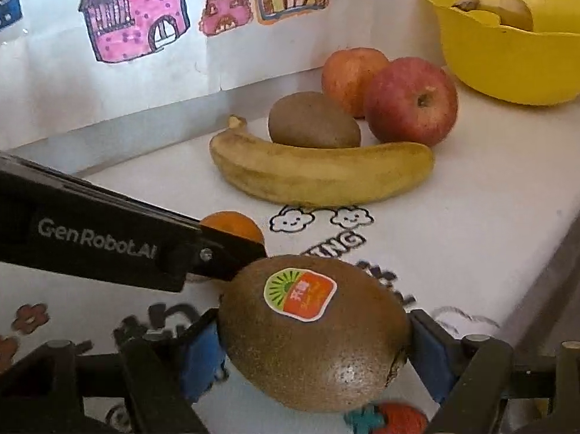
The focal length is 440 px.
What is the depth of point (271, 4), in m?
0.337
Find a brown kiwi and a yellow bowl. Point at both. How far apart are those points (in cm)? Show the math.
Brown kiwi: at (333, 363), depth ≈ 11.0 cm
Yellow bowl: at (548, 63), depth ≈ 34.8 cm
Gap in the image plane ≈ 27.4 cm
Depth gap = 34.8 − 11.0 = 23.8 cm
Total distance = √(gap in the image plane² + depth gap²) = √(27.4² + 23.8²) = 36.3 cm
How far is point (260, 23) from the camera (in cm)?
33.8
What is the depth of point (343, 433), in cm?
14.7
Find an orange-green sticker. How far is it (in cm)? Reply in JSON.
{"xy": [300, 294], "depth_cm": 11.9}
